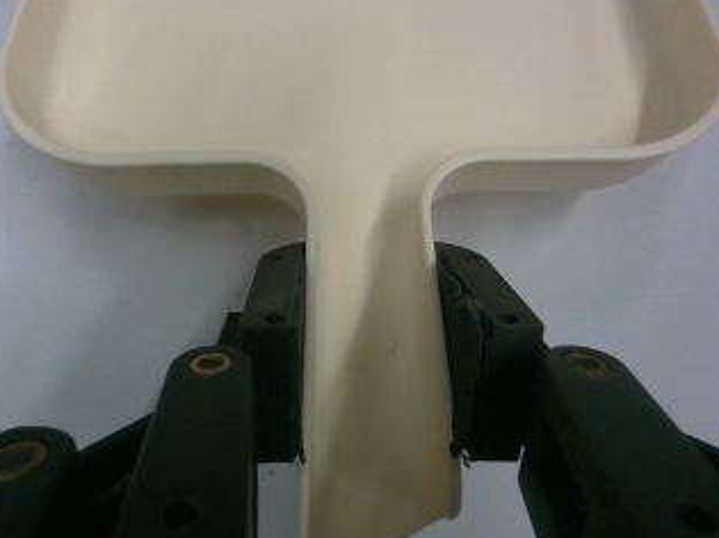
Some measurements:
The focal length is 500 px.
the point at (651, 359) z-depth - 0.146 m.
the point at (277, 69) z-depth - 0.128 m.
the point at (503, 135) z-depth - 0.126 m.
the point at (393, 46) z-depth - 0.133 m.
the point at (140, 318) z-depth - 0.134 m.
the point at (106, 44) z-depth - 0.127 m.
